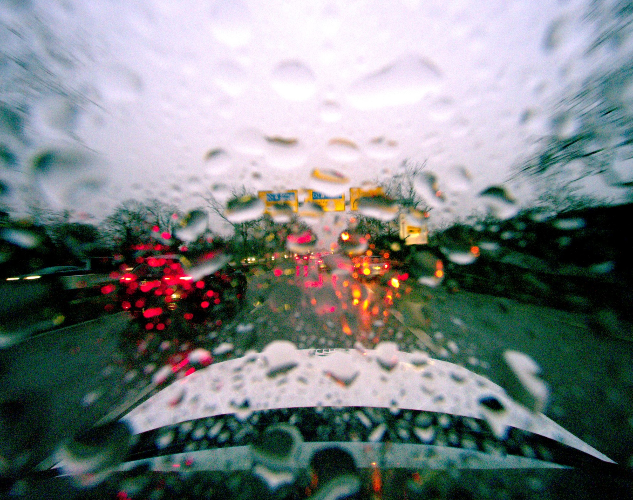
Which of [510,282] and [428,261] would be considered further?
[428,261]

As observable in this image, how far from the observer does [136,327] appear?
4972 millimetres

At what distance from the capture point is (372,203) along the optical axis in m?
21.4

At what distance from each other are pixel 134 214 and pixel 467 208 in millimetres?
50954

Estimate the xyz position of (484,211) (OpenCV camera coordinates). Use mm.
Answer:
(13096, -2954, 19155)

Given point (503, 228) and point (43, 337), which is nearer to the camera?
point (43, 337)

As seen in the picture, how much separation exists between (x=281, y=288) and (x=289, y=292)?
805 millimetres

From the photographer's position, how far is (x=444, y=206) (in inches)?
804

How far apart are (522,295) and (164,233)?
52423 millimetres

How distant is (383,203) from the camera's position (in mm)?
21314

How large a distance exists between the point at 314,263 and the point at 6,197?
16.8 meters

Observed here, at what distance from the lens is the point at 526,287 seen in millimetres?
8253

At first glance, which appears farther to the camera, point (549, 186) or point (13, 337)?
point (549, 186)

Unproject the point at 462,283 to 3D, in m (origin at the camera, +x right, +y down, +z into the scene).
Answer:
(6.69, 1.51, 11.25)

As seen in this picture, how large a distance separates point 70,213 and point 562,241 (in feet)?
168

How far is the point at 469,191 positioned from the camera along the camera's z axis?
63.5ft

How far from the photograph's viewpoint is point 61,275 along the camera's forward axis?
753 cm

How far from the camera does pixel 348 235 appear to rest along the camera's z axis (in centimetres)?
2166

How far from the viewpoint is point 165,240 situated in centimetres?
5769

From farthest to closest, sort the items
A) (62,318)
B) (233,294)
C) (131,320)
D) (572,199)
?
(572,199), (233,294), (62,318), (131,320)

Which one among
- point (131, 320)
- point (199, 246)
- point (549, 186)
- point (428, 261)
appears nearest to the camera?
point (131, 320)

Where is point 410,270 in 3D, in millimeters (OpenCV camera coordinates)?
(6725, 1467, 17744)

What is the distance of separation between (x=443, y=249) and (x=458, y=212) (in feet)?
10.3
